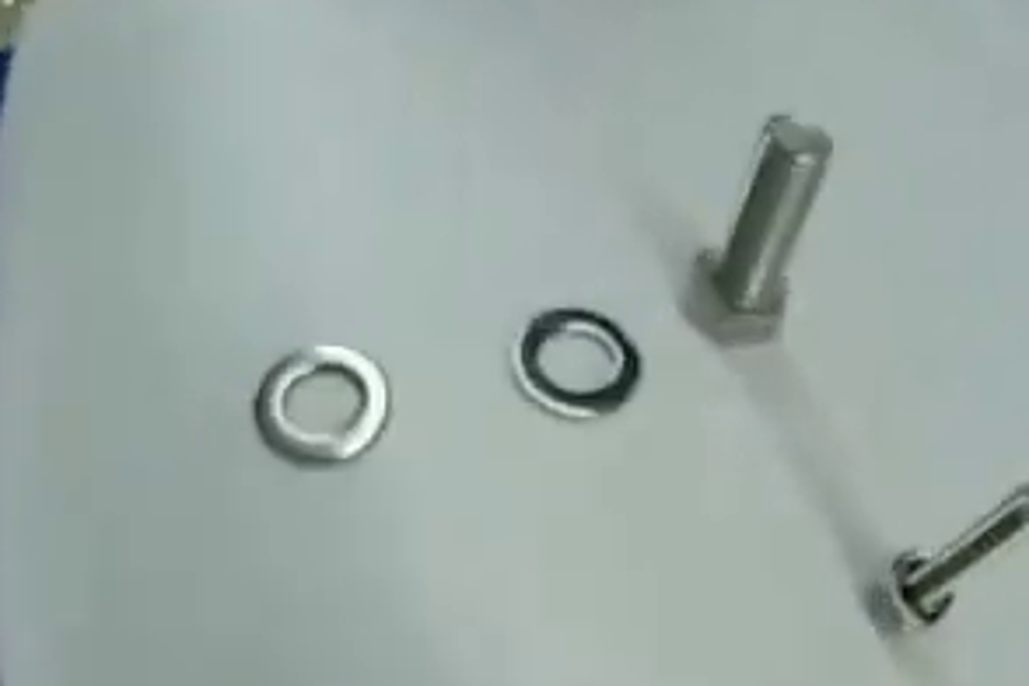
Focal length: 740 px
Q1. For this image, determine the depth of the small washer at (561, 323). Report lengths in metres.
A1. 0.210 metres

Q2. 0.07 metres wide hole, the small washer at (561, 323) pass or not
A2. yes

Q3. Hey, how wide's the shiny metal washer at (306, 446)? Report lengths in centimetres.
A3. 3.5 centimetres

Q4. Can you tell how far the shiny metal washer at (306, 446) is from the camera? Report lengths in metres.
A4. 0.189 metres

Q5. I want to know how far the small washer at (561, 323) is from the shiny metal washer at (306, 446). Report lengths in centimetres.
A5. 8.0 centimetres

